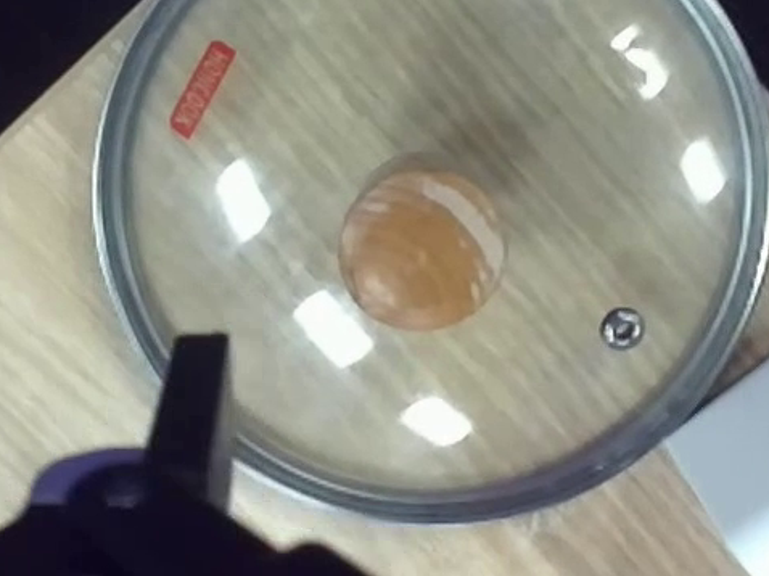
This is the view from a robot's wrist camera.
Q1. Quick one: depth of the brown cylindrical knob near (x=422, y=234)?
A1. roughly 10.2 in

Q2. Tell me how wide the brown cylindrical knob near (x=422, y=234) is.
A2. roughly 1.4 in

